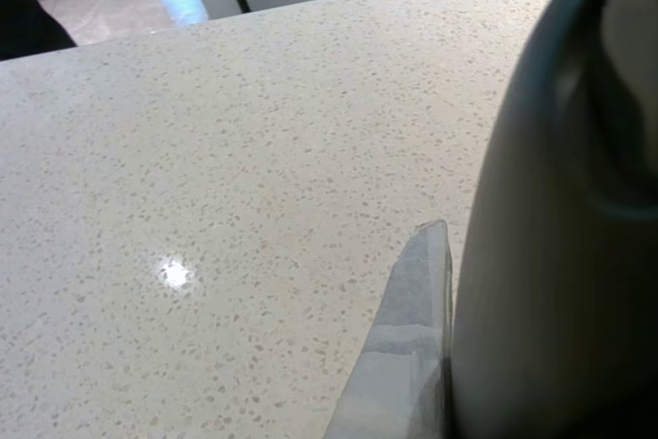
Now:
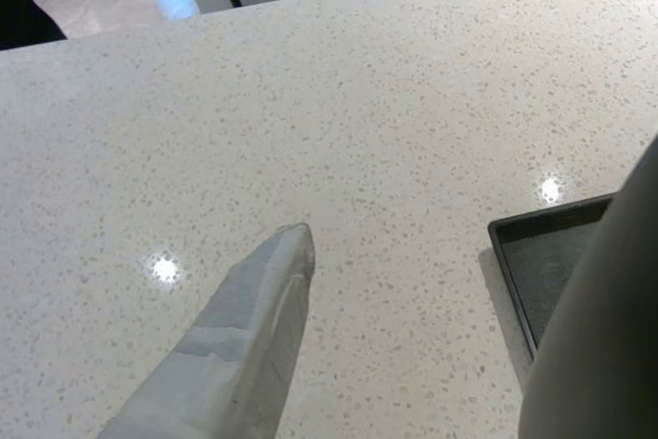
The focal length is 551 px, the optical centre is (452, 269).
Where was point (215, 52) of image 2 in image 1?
[217, 61]
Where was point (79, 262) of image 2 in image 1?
[76, 280]
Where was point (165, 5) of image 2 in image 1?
[174, 9]
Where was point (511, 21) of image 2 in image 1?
[520, 26]
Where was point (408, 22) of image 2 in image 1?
[414, 28]
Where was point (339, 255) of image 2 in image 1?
[342, 273]
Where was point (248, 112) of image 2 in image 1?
[249, 123]
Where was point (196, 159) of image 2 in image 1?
[196, 172]
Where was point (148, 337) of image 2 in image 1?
[145, 359]
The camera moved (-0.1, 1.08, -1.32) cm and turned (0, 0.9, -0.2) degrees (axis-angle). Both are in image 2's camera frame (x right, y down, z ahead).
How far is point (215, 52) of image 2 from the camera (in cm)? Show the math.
In image 1: (217, 61)
Lens distortion: small
With the camera's turn undone = (217, 61) rotated by (0, -0.9, 0.2) degrees = (207, 59)
Shift in x = 207 - 215 = -8 px, too small to triangulate
Estimated depth: about 45.7 cm
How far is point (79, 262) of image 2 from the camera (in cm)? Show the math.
In image 1: (76, 280)
Lens distortion: too large to triangulate
Estimated depth: about 34.5 cm
